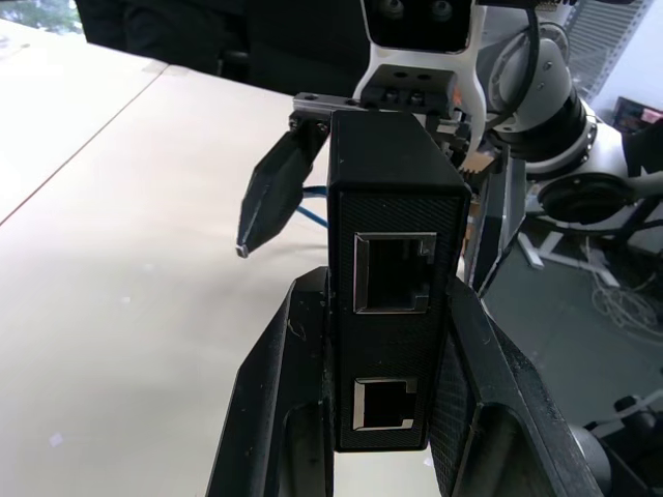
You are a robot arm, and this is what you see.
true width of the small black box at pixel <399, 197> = 2.0 cm
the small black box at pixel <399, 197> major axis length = 7.5 cm
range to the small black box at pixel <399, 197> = 6.4 cm
